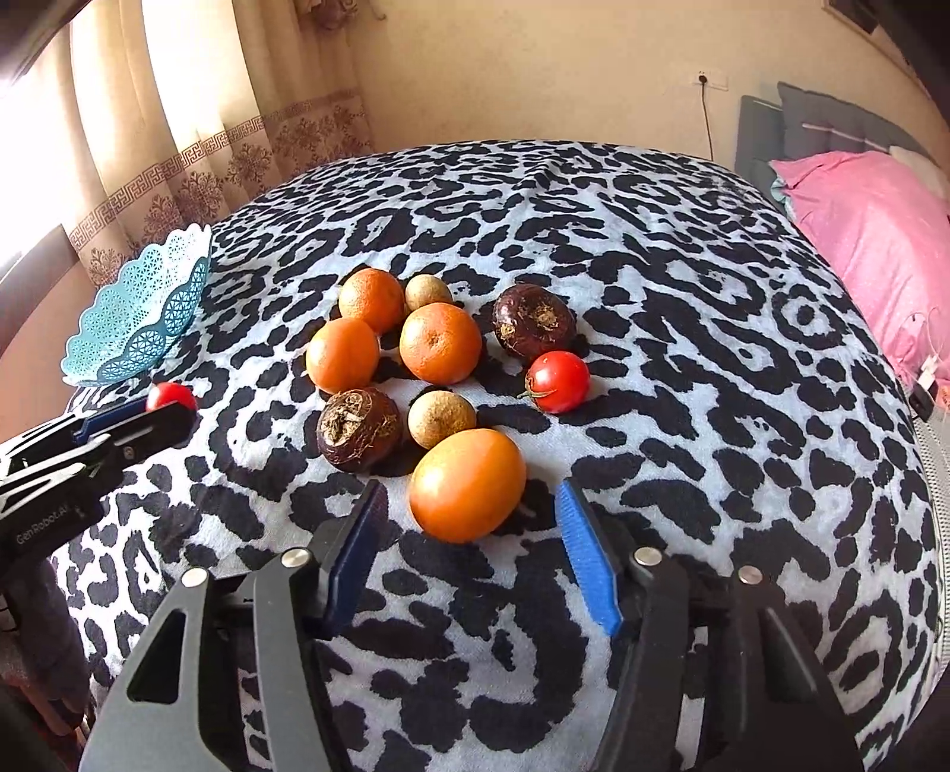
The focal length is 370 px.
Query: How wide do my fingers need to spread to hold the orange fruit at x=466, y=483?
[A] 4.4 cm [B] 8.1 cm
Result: A
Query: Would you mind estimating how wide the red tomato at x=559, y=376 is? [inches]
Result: 1.1 in
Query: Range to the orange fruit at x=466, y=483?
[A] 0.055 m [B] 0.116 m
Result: B
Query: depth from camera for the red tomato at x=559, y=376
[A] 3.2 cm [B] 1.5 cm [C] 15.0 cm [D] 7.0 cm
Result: C
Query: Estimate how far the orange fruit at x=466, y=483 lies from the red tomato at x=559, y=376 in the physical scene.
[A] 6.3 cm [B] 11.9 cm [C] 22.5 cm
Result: A
